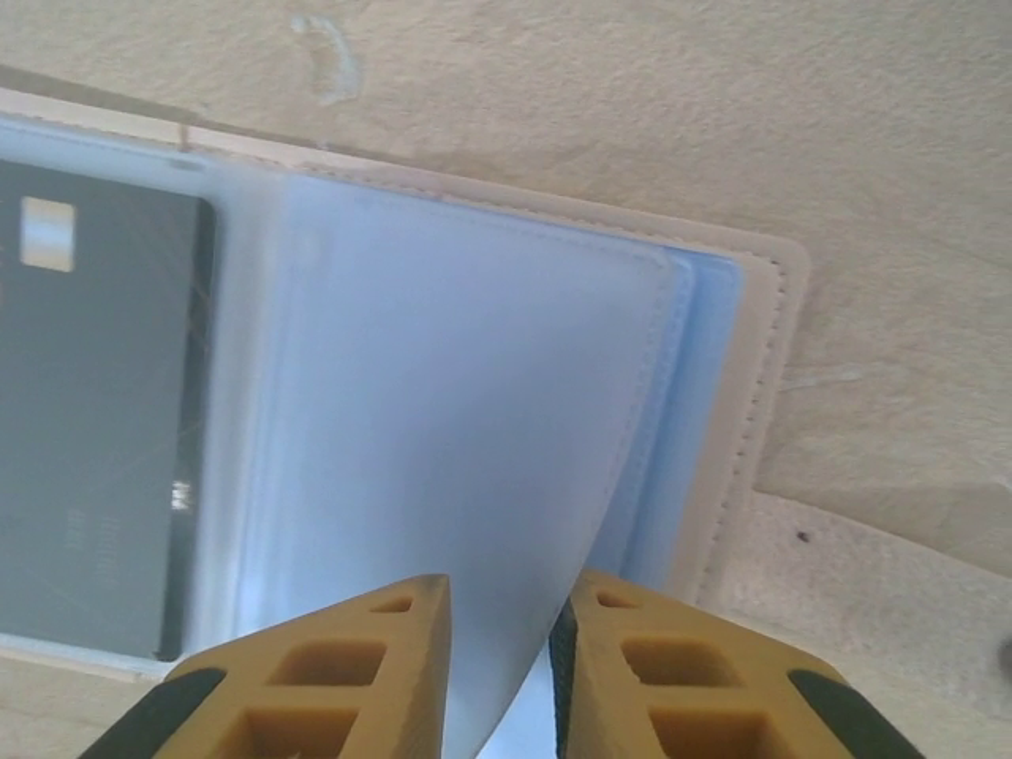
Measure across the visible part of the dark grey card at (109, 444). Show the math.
True size ≈ 8.8 cm
Edge pixels: (109, 181), (109, 652)
Size in the image = 652 - 181 = 471 px
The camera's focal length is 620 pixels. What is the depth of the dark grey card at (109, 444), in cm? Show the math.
Distance = focal length × true size / size in the image = 620 × 8.8 / 471 = 11.6 cm
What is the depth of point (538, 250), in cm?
9.7
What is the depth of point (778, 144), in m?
0.096
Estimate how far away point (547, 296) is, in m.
0.097
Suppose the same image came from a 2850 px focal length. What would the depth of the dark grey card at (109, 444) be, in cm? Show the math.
Distance = focal length × true size / size in the image = 2850 × 8.8 / 471 = 53.2 cm
